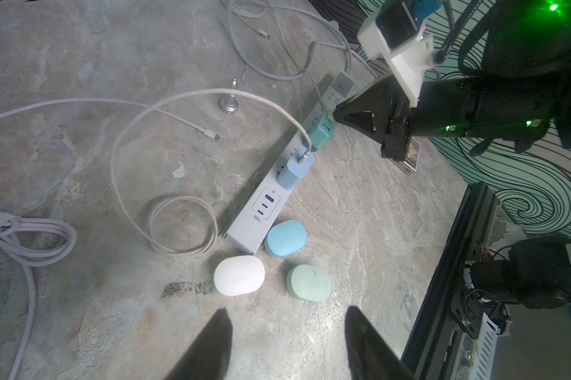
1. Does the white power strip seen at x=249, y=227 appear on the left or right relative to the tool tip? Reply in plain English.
Looks like left.
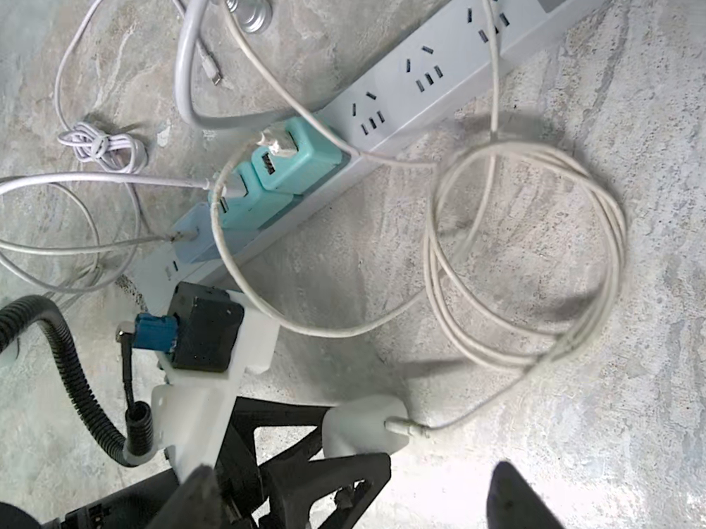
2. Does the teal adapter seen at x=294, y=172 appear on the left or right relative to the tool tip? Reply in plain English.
Looks like left.
